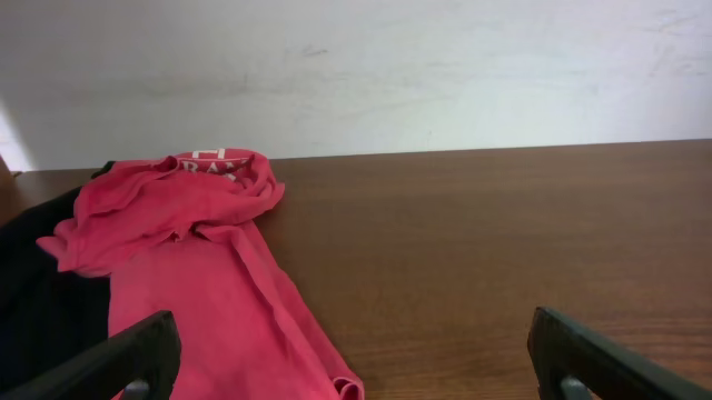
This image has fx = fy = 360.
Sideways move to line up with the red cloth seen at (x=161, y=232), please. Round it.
Just about 19 centimetres to the left.
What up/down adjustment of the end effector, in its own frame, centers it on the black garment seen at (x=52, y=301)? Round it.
Go 14 centimetres down.
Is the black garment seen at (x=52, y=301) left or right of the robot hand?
Should be left.
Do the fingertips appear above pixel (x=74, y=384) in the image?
Yes.
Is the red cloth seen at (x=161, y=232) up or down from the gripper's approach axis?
Move the gripper down.
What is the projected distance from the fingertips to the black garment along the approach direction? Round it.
Roughly 17 centimetres ahead of the tips.
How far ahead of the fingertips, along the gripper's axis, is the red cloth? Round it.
About 23 centimetres along the axis.
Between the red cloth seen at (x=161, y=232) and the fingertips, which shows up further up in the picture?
In the picture, the red cloth seen at (x=161, y=232) appears further up.
